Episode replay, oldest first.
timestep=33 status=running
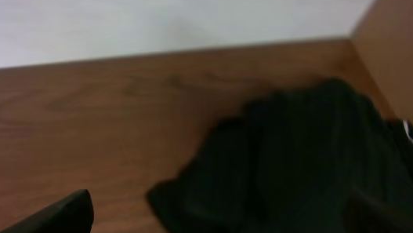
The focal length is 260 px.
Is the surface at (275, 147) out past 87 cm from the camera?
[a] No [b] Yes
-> a
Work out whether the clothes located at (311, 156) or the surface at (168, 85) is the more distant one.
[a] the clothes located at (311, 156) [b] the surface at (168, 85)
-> b
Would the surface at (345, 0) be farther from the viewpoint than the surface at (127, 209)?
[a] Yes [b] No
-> a
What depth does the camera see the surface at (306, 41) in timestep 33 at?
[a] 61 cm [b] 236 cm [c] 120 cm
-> a
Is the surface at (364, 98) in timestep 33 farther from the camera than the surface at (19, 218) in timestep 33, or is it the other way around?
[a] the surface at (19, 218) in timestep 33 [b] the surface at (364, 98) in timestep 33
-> b
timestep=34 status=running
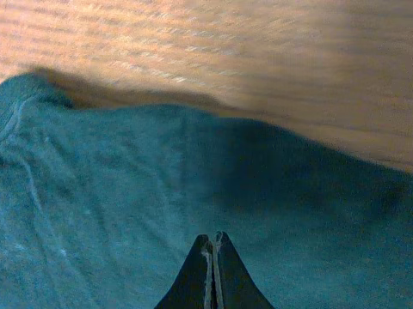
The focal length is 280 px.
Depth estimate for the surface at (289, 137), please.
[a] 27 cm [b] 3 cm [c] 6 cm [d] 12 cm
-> d
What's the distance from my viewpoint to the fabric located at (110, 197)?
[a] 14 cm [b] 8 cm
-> a
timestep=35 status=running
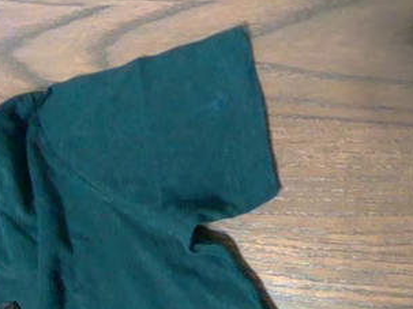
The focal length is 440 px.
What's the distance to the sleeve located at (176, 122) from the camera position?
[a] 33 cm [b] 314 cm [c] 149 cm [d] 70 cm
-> a
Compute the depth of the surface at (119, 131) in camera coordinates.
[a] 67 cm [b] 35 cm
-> b
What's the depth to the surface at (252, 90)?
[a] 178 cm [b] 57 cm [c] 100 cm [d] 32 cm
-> d
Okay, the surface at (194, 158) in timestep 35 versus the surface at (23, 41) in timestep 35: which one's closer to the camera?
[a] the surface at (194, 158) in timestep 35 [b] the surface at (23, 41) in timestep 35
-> a
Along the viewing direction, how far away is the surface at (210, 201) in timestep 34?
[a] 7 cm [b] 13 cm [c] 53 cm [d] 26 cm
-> b
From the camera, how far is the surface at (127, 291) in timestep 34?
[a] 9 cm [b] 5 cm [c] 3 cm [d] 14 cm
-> d
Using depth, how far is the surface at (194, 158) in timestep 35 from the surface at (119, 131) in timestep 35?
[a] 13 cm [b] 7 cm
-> b
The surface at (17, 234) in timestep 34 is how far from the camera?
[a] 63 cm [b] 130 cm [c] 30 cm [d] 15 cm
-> d
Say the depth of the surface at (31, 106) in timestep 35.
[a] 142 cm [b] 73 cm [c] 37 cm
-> c
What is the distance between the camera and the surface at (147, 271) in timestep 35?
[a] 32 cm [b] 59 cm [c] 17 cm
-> a
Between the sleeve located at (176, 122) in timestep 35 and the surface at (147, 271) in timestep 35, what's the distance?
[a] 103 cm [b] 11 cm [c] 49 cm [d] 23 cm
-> b
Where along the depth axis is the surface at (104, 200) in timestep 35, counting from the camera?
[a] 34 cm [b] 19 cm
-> a
